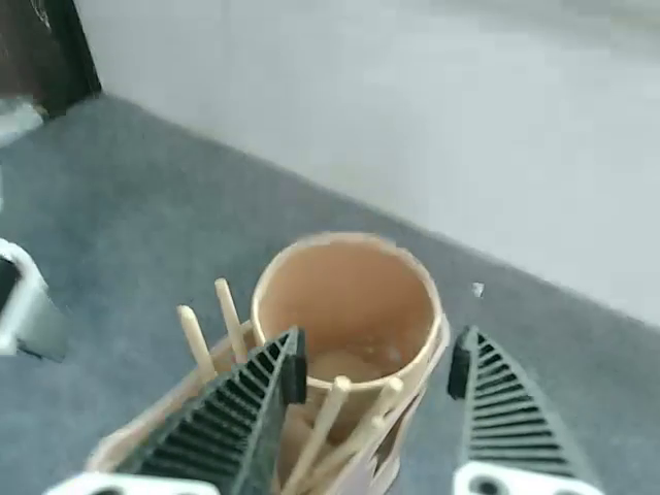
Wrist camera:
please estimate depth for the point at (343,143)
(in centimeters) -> About 48.2 cm from the camera.
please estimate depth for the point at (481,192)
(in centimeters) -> About 43.1 cm from the camera.
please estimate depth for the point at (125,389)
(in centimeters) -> About 35.3 cm from the camera.
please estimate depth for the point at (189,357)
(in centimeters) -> About 37.5 cm from the camera.
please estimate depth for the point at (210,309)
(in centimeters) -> About 41.0 cm from the camera.
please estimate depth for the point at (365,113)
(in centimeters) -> About 44.4 cm from the camera.
